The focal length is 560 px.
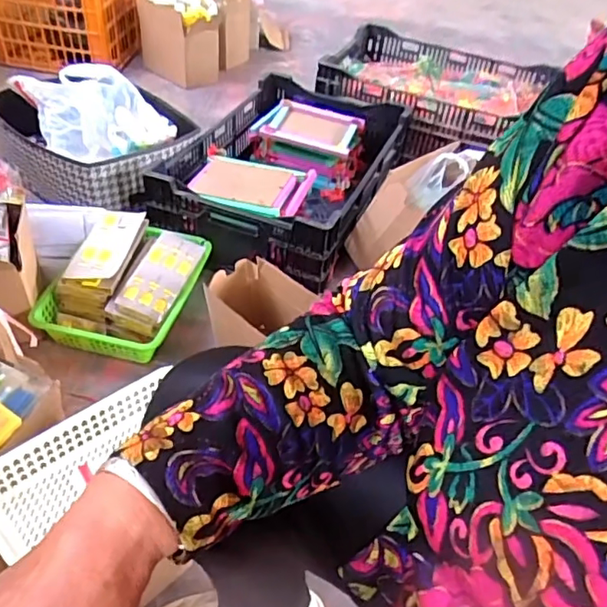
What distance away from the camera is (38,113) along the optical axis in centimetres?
133.6

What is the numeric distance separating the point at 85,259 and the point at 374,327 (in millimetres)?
805

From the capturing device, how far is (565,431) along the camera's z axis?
22.0 centimetres

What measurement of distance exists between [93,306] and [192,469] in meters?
0.807

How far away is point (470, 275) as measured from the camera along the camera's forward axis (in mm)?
272

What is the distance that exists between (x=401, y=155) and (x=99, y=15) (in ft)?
3.768

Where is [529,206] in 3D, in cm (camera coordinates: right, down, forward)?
(8.8, -3.7, 22.5)

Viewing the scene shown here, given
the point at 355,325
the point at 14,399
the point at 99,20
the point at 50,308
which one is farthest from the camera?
the point at 99,20

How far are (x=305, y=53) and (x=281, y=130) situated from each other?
110.8 cm

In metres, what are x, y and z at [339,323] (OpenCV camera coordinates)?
(0.023, 0.013, 0.357)

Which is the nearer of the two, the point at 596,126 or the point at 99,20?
the point at 596,126

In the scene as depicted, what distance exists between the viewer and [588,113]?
21.1 cm

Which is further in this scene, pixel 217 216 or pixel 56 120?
pixel 56 120

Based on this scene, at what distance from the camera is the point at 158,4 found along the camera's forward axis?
1850 mm

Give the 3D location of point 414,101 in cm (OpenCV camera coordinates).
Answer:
(27.9, -50.9, 146.6)

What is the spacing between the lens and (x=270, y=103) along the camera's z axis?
60.09 inches

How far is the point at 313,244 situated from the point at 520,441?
0.877 m

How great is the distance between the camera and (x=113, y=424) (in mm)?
662

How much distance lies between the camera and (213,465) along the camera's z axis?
27.3 centimetres

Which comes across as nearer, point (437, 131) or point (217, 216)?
point (217, 216)

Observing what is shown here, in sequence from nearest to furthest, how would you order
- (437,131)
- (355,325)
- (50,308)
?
(355,325) < (50,308) < (437,131)

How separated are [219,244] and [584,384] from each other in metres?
0.994

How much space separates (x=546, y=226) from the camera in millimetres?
224
